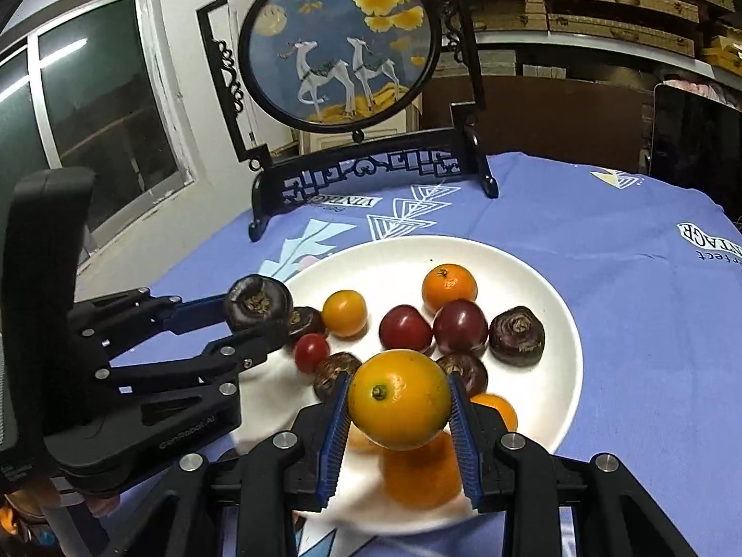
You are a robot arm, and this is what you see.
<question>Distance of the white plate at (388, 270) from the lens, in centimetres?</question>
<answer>roughly 30.8 centimetres</answer>
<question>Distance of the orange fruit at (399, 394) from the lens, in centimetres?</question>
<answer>roughly 9.4 centimetres</answer>
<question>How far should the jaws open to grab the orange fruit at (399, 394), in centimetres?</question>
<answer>roughly 3.3 centimetres</answer>
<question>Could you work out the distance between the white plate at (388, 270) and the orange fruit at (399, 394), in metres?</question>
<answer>roughly 0.222 metres</answer>
